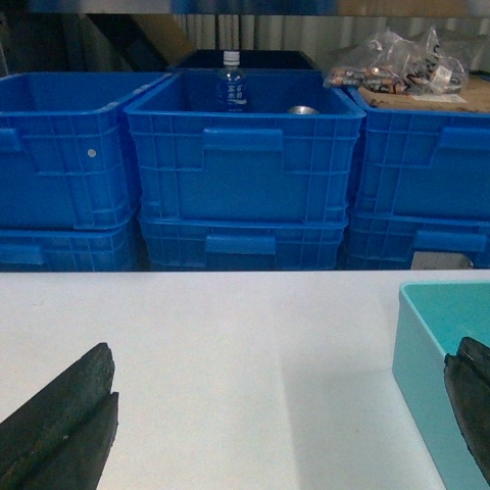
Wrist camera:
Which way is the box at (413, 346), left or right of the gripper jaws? right
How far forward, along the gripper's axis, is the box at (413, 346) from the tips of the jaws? ~0.191 metres
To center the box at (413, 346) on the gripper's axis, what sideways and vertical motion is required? 0.134 metres to the right, 0.177 metres down
